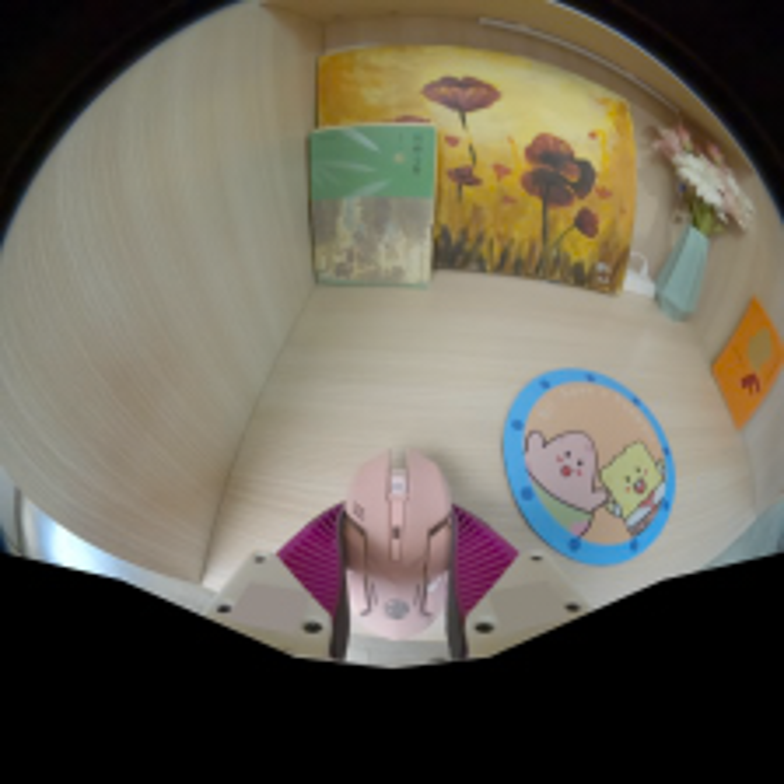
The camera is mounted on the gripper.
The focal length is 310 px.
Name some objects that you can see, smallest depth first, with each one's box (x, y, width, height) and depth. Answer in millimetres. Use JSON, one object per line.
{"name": "white plastic object", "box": [206, 553, 126, 109], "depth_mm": 69}
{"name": "round blue cartoon mat", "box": [504, 368, 172, 196], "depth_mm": 227}
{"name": "green book", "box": [308, 122, 130, 165], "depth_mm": 332}

